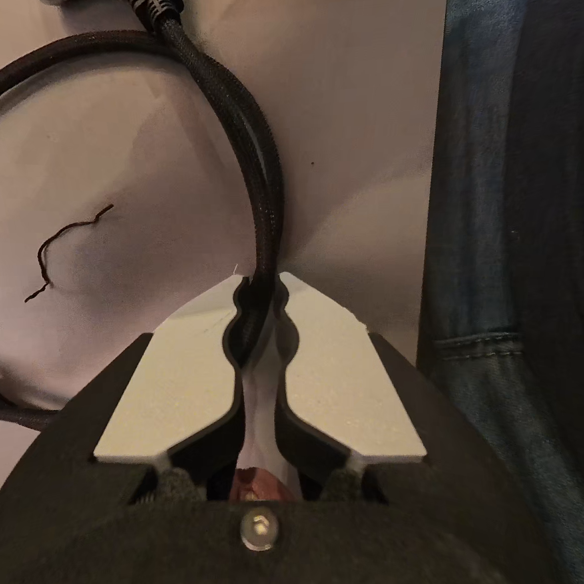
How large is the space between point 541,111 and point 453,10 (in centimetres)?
7.6

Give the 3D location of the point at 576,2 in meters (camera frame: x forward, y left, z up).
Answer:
(0.156, -0.119, 0.122)

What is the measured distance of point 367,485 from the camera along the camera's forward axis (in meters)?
0.061

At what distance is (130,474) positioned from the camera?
0.056m

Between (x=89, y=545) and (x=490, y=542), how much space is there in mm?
61

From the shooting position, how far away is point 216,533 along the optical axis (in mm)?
46

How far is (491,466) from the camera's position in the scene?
0.208ft

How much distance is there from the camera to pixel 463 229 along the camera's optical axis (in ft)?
0.555

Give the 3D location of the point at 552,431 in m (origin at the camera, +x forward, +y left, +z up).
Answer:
(0.147, -0.110, -0.061)

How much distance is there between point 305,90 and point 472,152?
0.086m

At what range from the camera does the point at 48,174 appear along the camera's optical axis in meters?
0.158

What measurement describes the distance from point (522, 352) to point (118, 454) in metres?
0.165

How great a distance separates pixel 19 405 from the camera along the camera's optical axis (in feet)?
0.520

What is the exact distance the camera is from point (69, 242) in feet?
0.515

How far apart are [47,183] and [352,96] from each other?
0.511 feet

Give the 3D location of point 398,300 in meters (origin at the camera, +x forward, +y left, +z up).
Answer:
(0.142, -0.043, -0.004)

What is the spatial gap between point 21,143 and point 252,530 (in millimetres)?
211

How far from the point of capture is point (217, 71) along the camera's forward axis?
0.142 m
